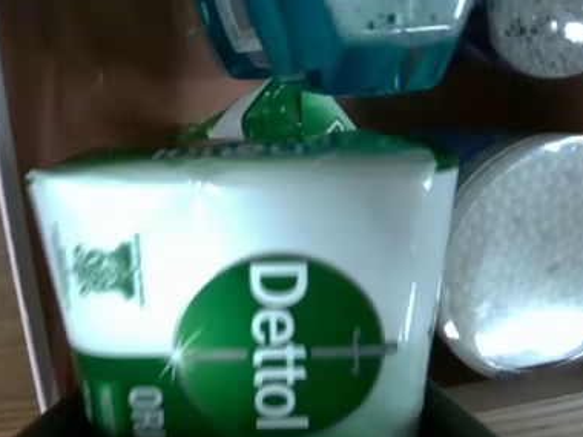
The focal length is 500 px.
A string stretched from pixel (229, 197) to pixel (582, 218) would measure 5.3 inches.
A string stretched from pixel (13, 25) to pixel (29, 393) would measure 6.0 inches.
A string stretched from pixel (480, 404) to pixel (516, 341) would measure 0.9 inches.
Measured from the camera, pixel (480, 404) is 6.2 inches away.
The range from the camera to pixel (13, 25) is 6.7 inches.
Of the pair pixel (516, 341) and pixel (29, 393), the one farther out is pixel (29, 393).
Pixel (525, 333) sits 6.5 inches from the camera.
